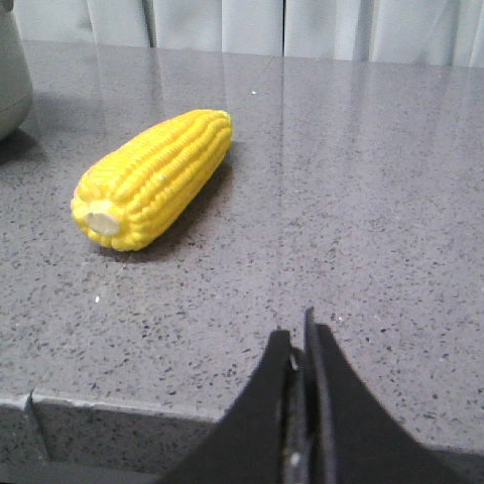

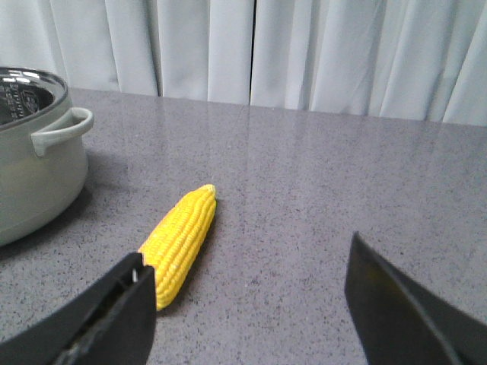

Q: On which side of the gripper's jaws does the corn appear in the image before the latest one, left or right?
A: left
